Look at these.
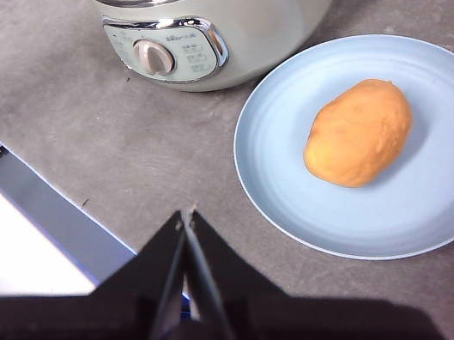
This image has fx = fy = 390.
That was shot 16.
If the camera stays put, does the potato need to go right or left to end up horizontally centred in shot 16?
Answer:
left
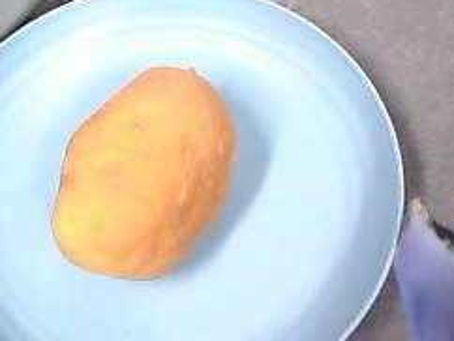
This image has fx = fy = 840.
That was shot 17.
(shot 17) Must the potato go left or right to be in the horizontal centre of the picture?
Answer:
right
